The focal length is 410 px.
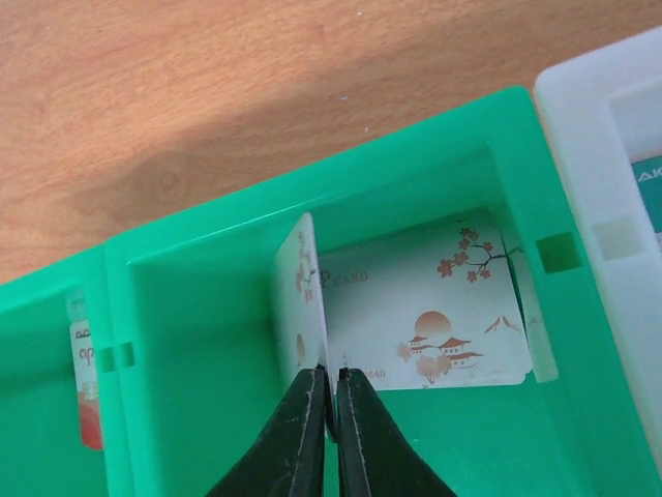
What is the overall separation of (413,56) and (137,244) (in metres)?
0.133

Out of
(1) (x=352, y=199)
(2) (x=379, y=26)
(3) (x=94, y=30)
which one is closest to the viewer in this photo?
(1) (x=352, y=199)

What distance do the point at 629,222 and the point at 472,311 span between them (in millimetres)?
71

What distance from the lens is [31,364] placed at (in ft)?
0.635

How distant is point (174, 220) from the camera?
0.113 metres

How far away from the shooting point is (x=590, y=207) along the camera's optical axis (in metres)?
0.073

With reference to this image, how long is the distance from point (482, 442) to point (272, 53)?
0.632ft

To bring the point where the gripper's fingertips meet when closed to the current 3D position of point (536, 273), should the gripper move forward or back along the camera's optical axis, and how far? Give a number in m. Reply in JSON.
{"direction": "back", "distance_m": 0.018}

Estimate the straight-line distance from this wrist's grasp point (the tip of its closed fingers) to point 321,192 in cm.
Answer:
4.7

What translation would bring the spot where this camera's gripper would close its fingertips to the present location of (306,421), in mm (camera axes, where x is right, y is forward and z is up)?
(-4, -25, 3)

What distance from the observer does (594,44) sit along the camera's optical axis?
14.6 cm

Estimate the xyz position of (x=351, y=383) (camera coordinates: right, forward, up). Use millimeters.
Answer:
(5, 82, -28)

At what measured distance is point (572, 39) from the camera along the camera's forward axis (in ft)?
0.487

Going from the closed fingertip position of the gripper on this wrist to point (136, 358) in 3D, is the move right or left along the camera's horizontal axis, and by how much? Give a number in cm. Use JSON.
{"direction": "left", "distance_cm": 5.4}

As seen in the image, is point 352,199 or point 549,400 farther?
point 549,400

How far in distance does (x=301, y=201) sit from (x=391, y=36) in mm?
116

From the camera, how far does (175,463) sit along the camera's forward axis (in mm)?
111

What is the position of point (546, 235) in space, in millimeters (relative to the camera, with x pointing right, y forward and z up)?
(41, 77, 2)

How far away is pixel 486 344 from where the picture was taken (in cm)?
13.5

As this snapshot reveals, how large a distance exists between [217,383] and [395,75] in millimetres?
141

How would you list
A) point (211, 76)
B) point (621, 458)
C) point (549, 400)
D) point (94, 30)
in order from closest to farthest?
point (621, 458)
point (549, 400)
point (211, 76)
point (94, 30)

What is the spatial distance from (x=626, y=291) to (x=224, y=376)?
117 millimetres

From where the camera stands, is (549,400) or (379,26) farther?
(379,26)

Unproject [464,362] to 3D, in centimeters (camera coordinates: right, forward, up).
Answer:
(4.6, 13.7, -4.0)

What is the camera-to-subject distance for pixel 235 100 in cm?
20.5

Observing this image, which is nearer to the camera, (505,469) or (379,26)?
(505,469)

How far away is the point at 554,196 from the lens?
0.077 m
